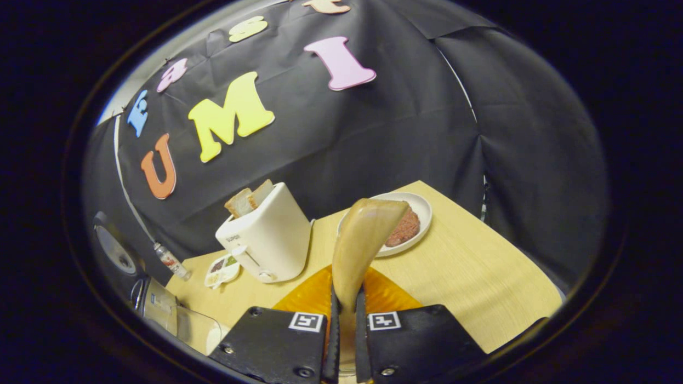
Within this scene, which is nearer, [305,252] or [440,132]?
[305,252]

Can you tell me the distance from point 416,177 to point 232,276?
2.306ft

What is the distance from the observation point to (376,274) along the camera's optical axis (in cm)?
11.5

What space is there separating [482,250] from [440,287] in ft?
0.321

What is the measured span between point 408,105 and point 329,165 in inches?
14.87

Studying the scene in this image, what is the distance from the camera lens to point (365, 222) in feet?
0.267

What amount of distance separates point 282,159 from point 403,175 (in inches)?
16.96

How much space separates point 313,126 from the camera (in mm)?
533

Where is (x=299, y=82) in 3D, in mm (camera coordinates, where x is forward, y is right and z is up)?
(481, -145, 427)

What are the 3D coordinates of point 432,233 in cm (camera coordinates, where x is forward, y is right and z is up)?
(29.1, 17.1, -8.8)

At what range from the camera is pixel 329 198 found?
61.7 cm

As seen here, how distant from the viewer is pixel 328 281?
10.7 centimetres

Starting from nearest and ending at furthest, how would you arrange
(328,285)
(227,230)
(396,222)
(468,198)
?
(396,222)
(328,285)
(227,230)
(468,198)

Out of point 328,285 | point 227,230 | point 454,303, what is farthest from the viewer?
point 227,230

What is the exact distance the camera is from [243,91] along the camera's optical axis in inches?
18.88

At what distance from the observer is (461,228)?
0.866 ft

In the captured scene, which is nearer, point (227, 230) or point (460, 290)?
point (460, 290)

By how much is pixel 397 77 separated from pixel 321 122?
0.342 m

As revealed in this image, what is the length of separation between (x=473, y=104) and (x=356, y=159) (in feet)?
1.926

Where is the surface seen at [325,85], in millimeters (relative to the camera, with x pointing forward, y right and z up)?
(488, -54, 404)

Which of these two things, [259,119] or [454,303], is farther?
[259,119]

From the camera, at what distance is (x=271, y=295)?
0.276m

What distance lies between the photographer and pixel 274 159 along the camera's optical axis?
560 mm
